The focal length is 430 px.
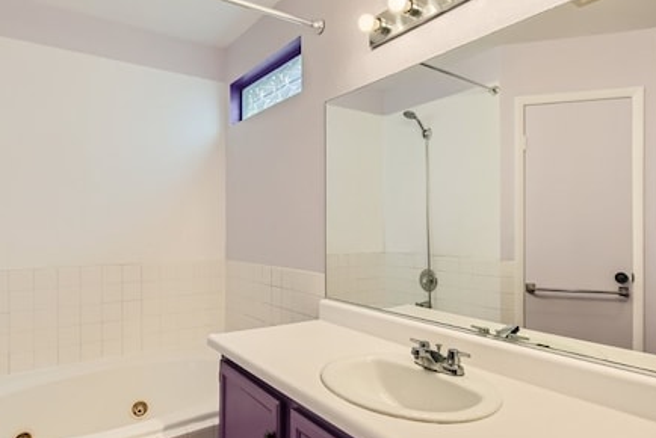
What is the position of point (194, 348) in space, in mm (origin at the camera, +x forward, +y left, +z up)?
(2793, 896, -863)

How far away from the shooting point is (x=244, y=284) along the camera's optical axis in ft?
9.02

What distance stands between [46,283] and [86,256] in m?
0.25

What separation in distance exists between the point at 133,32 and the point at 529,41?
2.36m

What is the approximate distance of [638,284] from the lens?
3.70 ft

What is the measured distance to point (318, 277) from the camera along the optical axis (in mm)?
2102

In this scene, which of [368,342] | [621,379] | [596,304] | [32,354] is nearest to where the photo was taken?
[621,379]

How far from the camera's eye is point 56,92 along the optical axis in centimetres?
239

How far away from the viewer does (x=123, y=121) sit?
2.61 meters

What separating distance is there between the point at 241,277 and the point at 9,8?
1982 millimetres

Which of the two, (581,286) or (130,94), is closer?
(581,286)

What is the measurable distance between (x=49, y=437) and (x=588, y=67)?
2.79 meters

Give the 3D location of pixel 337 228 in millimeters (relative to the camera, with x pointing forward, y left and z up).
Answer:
(2042, -44, -48)

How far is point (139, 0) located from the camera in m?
2.35

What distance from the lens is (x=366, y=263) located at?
6.30ft

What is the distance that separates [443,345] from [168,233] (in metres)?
2.01

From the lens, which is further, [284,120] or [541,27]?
[284,120]

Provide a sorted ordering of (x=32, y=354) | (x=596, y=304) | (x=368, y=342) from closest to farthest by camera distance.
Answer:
1. (x=596, y=304)
2. (x=368, y=342)
3. (x=32, y=354)

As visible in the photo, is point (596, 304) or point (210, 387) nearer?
point (596, 304)

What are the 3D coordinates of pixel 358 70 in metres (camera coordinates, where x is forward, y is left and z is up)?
(1.87, -0.13, 0.65)

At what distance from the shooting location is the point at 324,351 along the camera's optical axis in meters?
1.50

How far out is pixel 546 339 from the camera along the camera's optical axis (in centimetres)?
124

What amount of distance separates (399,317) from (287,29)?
1650mm
